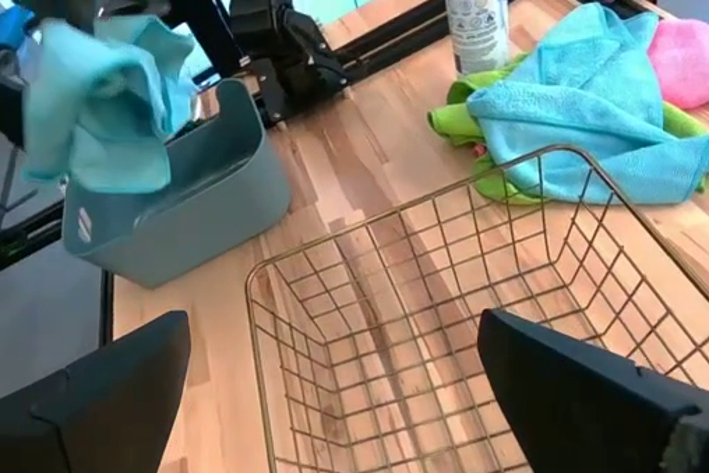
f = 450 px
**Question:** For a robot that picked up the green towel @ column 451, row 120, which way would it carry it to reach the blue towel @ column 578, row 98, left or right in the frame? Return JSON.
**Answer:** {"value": "right"}

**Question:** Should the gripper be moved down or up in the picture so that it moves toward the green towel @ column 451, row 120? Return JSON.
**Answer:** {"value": "up"}

